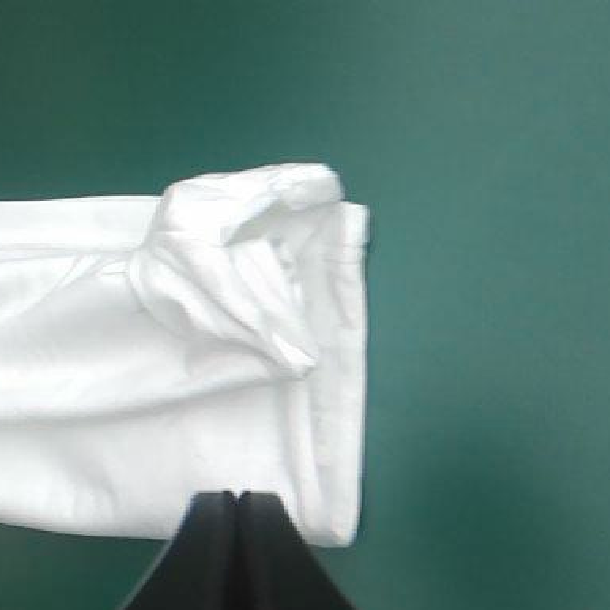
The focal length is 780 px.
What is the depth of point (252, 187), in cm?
28.5
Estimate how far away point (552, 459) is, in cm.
28.1
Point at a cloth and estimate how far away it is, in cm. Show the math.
Pixel: (73, 364)
Opposite edges: (45, 201), (45, 528)
Span in the image = 528 - 201 = 327 px
Physical span ≈ 14.5 cm
Distance = focal length · physical span / span in the image = 780 · 14.5 / 327 = 34.6 cm
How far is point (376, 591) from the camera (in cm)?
29.2
